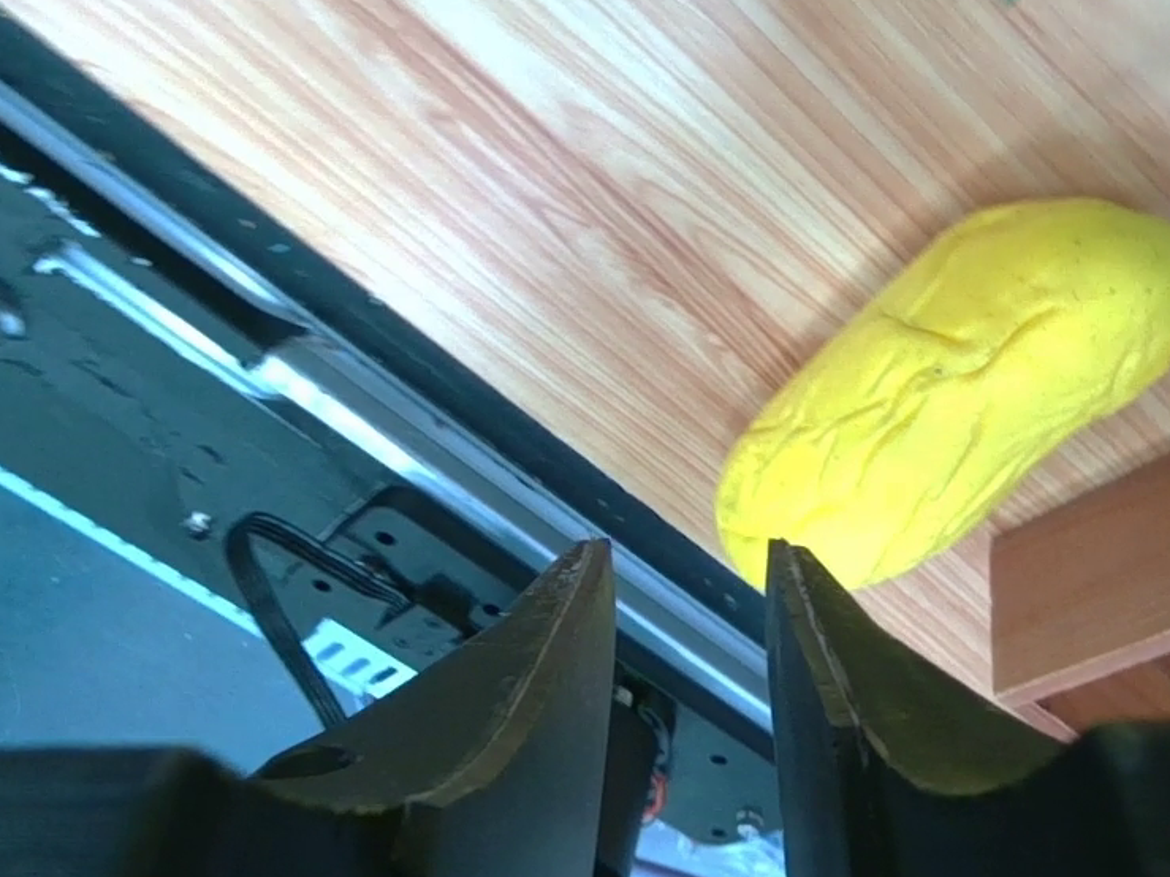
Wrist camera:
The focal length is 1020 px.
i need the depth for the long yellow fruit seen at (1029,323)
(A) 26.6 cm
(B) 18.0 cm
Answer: B
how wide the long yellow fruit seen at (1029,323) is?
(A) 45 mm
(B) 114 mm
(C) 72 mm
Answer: A
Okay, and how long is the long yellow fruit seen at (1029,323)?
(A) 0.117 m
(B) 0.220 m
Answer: A
